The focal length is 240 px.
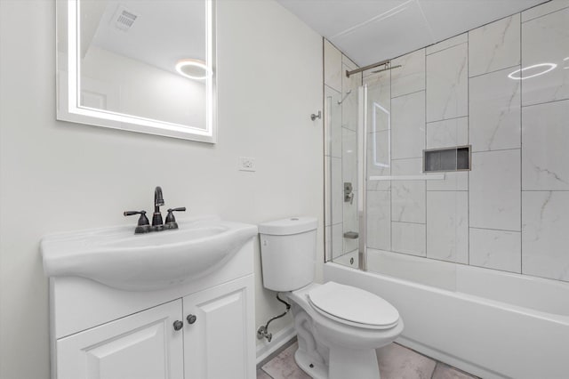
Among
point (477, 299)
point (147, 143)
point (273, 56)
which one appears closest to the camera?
point (147, 143)

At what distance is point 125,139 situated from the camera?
1.02m

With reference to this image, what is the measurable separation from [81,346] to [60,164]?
2.00ft

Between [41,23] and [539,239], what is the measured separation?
2.94m

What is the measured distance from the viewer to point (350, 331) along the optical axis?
114 centimetres

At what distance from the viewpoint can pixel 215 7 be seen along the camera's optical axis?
4.26 feet

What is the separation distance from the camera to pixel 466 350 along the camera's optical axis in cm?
137

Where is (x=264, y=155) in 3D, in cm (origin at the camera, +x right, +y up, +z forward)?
(-13, 22, 157)

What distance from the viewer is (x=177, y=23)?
121 centimetres

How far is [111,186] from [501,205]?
2523 millimetres

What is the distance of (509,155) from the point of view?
72.1 inches

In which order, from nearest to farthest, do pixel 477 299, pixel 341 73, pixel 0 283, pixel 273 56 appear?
pixel 0 283
pixel 477 299
pixel 273 56
pixel 341 73

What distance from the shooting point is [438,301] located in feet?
4.78

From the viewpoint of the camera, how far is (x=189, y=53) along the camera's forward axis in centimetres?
124

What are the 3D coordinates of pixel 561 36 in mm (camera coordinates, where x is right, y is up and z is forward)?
(1902, 1047, 1666)

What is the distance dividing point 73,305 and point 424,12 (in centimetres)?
254

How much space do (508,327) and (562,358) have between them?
0.65ft

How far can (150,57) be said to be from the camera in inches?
44.1

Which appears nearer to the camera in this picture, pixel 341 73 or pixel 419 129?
pixel 419 129

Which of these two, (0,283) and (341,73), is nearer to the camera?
(0,283)

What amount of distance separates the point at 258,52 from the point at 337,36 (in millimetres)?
919

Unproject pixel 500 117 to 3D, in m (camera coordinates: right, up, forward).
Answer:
(1.66, 0.55, 1.86)

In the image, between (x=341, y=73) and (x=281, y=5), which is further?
(x=341, y=73)
